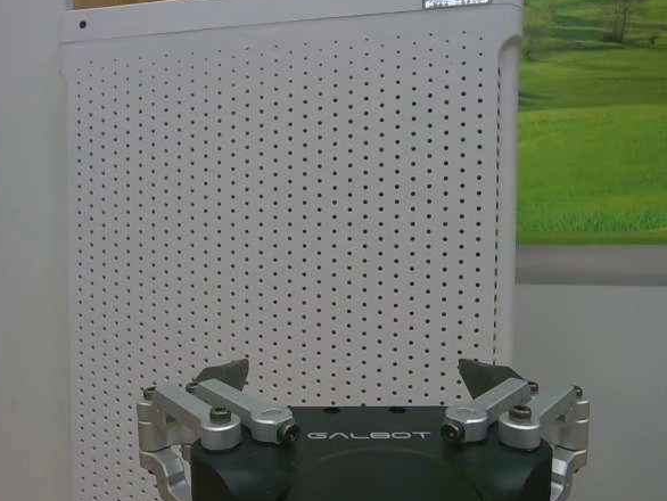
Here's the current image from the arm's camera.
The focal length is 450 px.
Query: Depth of the spot at (211,29) from the viewer? I need it in m.
Result: 0.523
Query: Depth of the spot at (370,361) from the viewer? I need it in m.
Result: 0.489
Query: Depth of the spot at (447,233) from the viewer? I need it in m.
Result: 0.475
Query: Depth of the spot at (371,366) from the viewer? I need it in m.
Result: 0.489
Query: Depth of the spot at (485,99) from the viewer? I need it in m.
Result: 0.470
Query: Depth of the spot at (486,333) from the viewer? I need it in m.
Result: 0.468
Query: What's the length of the vector from the spot at (447,233) to the spot at (371,366)? I need it in m.
Result: 0.166
